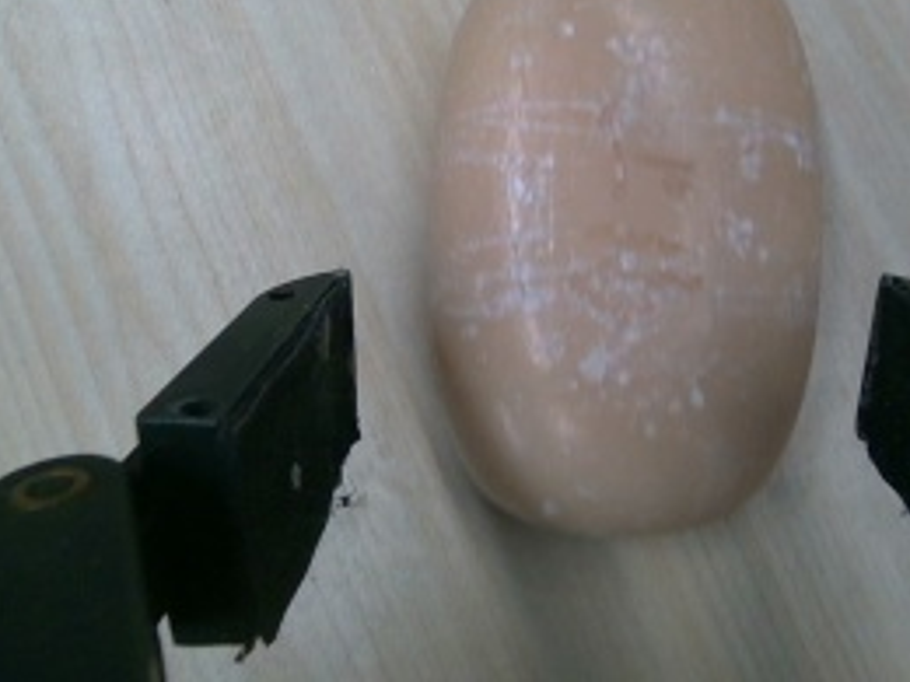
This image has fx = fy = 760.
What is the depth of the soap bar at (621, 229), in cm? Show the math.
Physical size ≈ 5.6 cm
Edge pixels: (432, 229), (820, 229)
Size in the image = 820 − 432 = 388 px
Distance from the camera = focal length × physical size / size in the image = 760 × 5.6 / 388 = 11.0 cm
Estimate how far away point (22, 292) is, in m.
0.13
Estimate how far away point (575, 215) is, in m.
0.10
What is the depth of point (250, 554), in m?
0.07
